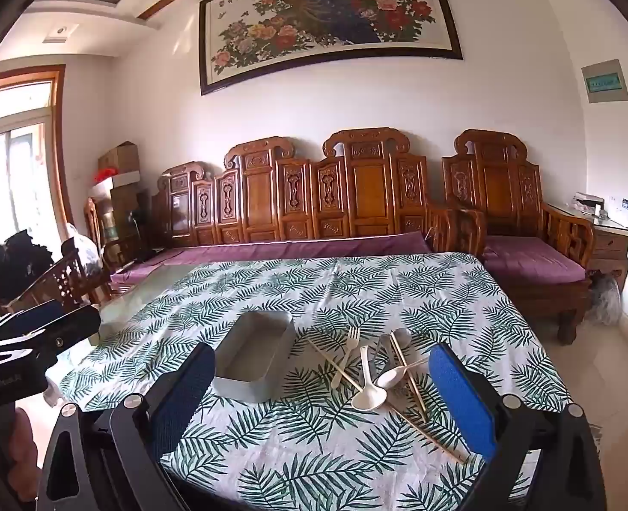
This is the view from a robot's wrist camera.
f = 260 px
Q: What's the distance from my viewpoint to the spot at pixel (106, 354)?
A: 515 millimeters.
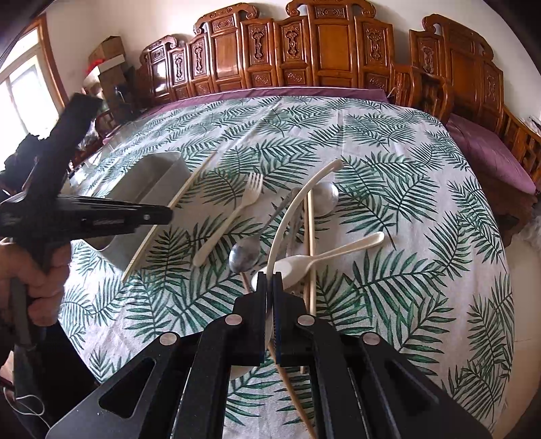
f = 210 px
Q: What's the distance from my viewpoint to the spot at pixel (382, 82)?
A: 867 millimeters.
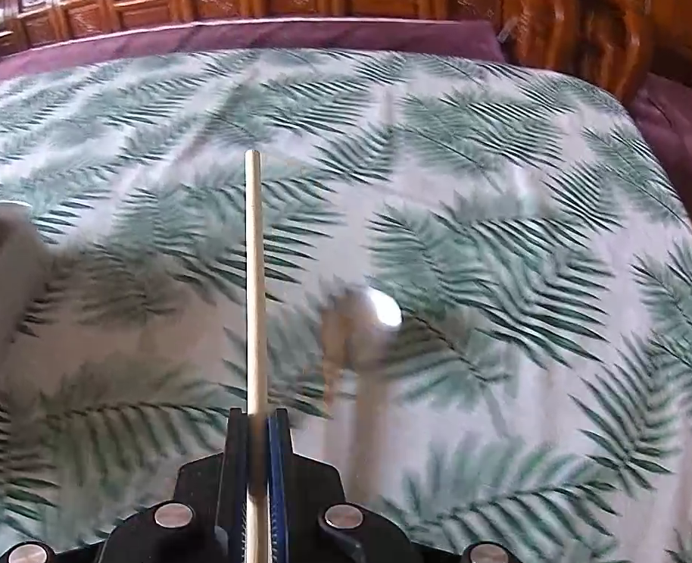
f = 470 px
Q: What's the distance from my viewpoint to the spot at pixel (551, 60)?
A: 622 millimeters.
